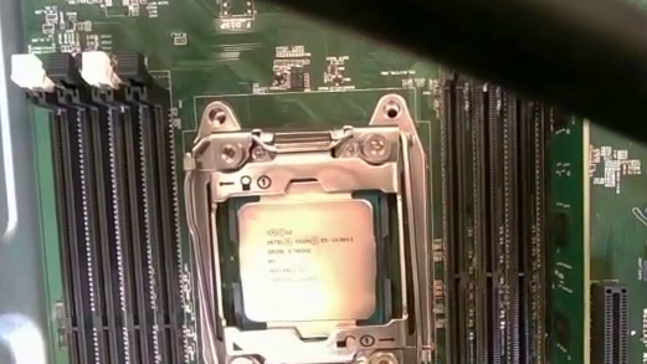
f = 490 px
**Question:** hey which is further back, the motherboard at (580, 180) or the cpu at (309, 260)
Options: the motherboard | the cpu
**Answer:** the cpu

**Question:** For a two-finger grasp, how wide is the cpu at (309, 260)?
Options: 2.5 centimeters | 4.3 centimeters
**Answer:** 4.3 centimeters

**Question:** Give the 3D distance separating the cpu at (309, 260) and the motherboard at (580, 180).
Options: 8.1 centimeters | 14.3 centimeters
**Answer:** 8.1 centimeters

